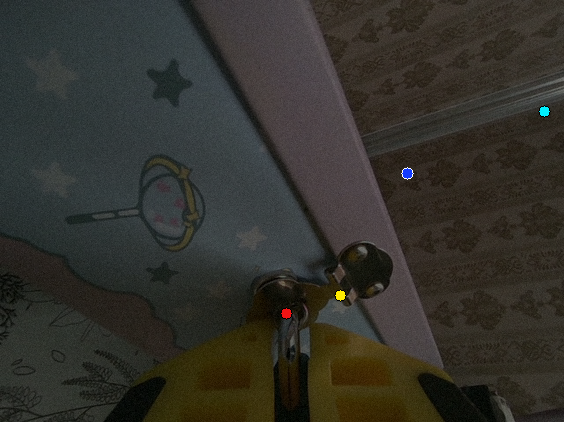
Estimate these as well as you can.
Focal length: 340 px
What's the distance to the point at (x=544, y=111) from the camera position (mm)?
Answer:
~677 millimetres
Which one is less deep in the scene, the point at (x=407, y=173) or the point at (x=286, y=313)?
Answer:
the point at (x=286, y=313)
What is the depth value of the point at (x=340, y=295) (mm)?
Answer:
~89 millimetres
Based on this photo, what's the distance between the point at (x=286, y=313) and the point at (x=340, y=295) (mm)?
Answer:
~16 millimetres
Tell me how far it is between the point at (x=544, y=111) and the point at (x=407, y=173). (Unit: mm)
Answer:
~282 millimetres
